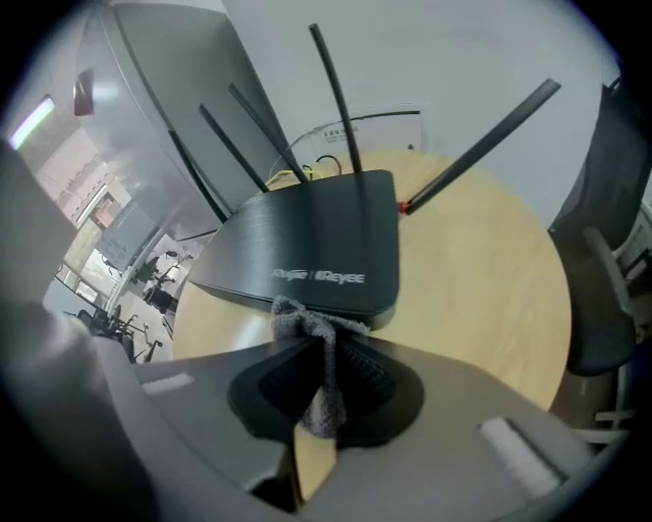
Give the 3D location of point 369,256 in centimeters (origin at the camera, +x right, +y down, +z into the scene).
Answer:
(2.6, 0.0, 9.5)

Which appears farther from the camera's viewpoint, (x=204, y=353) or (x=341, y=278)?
(x=204, y=353)

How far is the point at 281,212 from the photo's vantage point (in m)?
0.17

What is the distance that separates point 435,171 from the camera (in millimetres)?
196

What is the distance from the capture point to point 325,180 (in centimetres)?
18.2

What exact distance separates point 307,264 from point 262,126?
0.20 metres

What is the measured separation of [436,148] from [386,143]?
0.389 feet

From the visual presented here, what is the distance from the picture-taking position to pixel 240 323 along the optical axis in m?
0.14

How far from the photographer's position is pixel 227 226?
0.657 feet

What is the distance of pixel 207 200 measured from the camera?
0.660 ft

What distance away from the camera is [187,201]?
0.33 meters

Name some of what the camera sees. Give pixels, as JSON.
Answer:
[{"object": "round wooden table", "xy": [479, 274]}, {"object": "nubbly grey cloth", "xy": [325, 414]}]

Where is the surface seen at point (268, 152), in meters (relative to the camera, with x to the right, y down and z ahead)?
(-0.227, -0.402, 0.503)

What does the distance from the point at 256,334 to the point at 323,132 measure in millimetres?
490

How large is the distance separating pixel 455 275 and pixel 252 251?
0.593 feet

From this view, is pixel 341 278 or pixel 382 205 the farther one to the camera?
pixel 382 205

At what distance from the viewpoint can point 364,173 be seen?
0.538ft

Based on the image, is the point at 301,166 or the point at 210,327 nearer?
the point at 210,327
